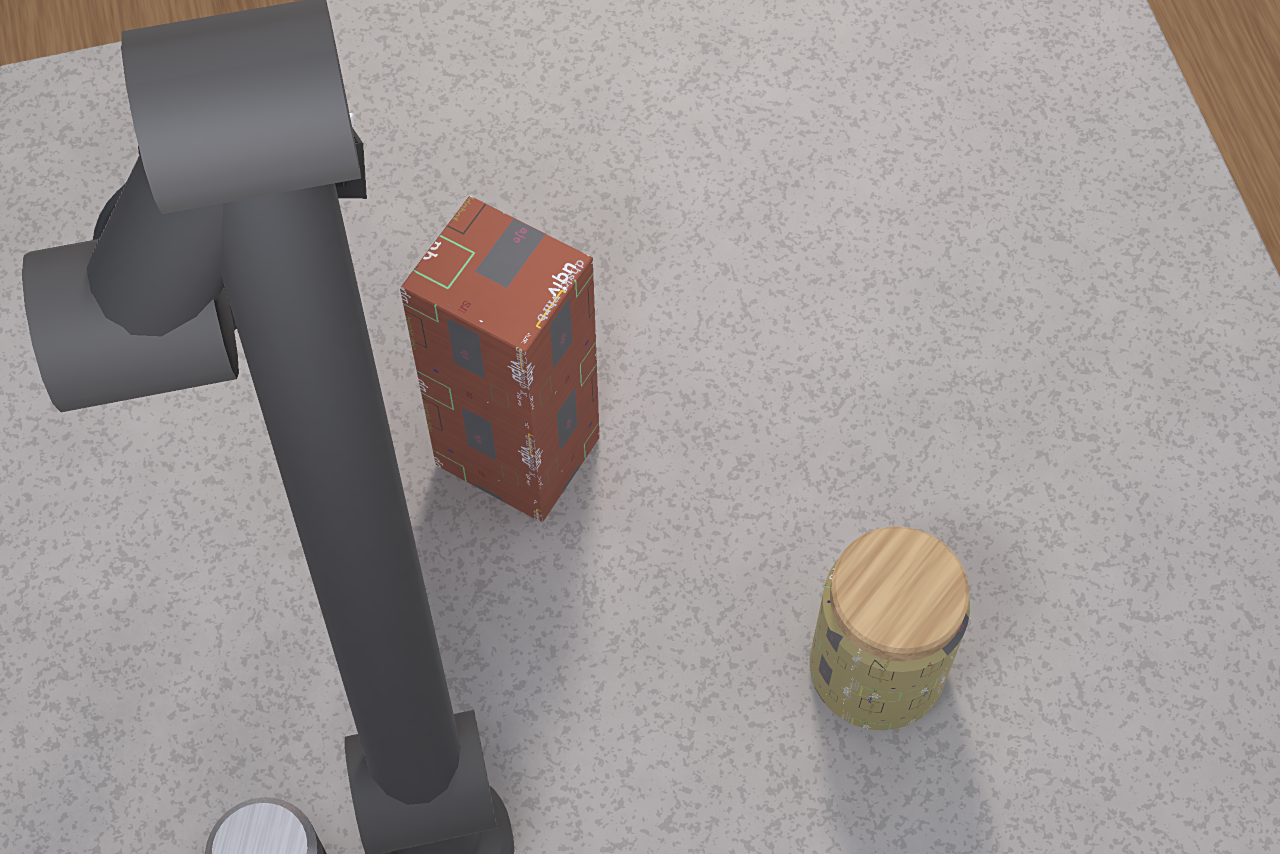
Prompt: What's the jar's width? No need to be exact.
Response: 0.07 m

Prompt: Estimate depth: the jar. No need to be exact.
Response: 1.02 m

